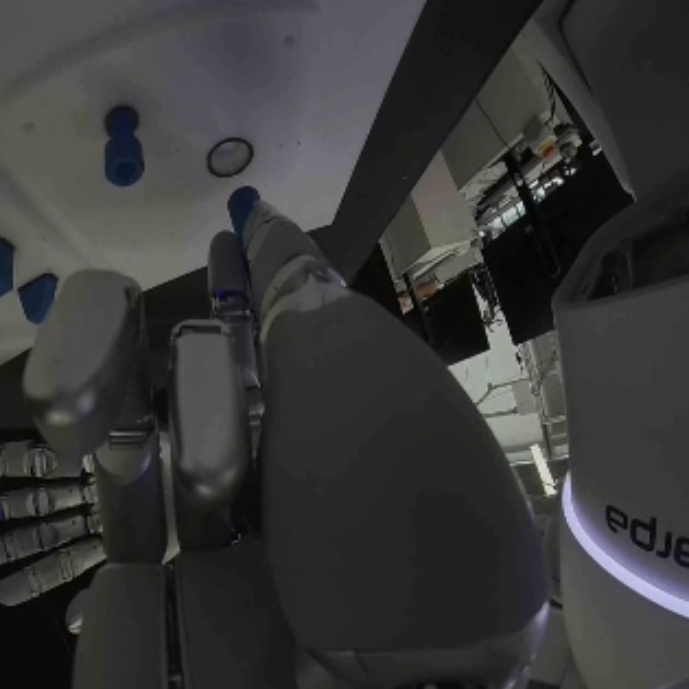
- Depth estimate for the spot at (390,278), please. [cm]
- 157.7 cm
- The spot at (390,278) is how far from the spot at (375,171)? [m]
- 1.399 m
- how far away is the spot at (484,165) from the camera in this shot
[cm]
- 91.1 cm
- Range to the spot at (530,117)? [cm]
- 73.7 cm
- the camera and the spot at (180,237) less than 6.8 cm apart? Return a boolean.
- false
